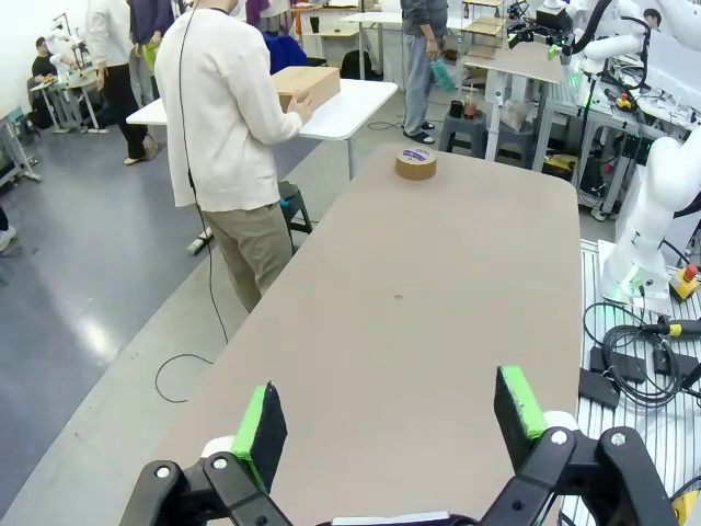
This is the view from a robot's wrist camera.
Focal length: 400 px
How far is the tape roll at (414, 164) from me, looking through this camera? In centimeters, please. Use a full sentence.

The tape roll at (414, 164) lies at roughly 98.7 cm from the camera.

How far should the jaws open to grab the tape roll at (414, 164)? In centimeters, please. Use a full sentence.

Side to side, the width of the tape roll at (414, 164) is about 10.7 cm.

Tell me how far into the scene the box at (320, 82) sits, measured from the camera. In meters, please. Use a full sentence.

Looking through the camera, the box at (320, 82) is about 1.378 m away.

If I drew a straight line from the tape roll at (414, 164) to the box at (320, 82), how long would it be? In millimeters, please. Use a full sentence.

The straight-line distance between the tape roll at (414, 164) and the box at (320, 82) is 643 mm.

